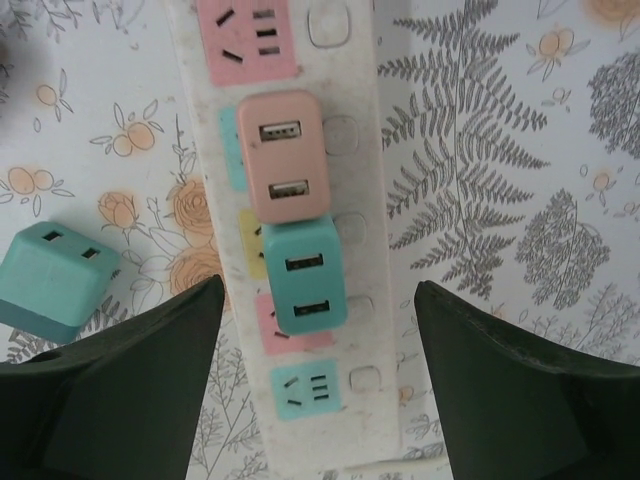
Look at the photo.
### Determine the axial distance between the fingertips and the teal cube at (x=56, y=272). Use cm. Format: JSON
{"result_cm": 1.9}

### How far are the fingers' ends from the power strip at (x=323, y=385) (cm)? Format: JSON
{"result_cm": 8.0}

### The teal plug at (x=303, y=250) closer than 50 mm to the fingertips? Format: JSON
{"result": true}

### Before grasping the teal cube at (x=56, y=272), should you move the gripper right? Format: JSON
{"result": false}

